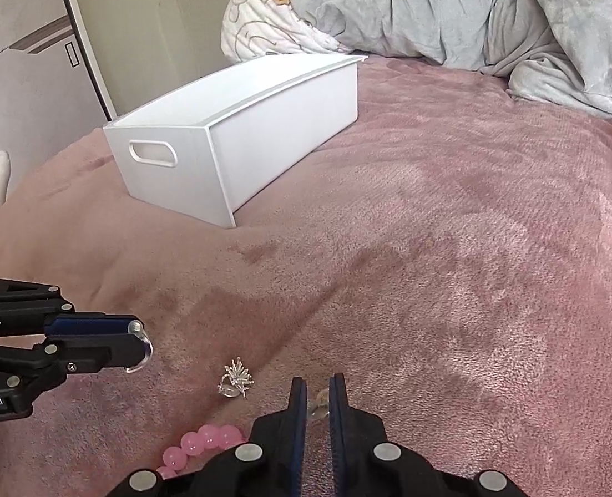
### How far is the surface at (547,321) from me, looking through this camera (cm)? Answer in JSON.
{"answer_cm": 14.0}

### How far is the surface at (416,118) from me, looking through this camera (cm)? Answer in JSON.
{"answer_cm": 40.7}

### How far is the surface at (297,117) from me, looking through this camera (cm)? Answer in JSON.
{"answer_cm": 34.2}

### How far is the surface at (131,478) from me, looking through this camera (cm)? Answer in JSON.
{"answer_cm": 5.9}

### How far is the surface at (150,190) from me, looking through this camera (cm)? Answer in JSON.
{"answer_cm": 34.5}

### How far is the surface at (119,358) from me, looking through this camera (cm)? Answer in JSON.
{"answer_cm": 14.8}

